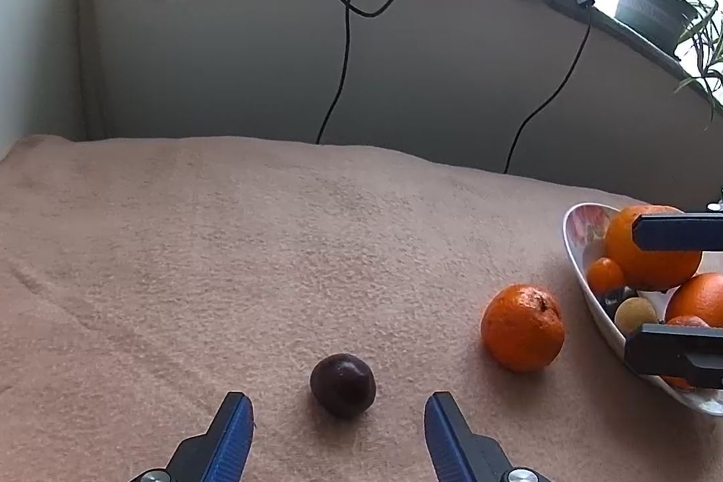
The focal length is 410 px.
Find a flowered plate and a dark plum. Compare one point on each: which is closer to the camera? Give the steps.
Flowered plate: at (579, 232), depth: about 23.6 cm
Dark plum: at (342, 384), depth: about 14.1 cm
Comparison: 14.1 < 23.6
Closer: dark plum
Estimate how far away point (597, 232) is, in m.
0.249
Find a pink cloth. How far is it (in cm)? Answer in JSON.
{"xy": [147, 267], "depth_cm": 17.6}
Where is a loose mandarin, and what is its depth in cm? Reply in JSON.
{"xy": [522, 327], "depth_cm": 16.3}
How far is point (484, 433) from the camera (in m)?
0.153
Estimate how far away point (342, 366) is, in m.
0.144
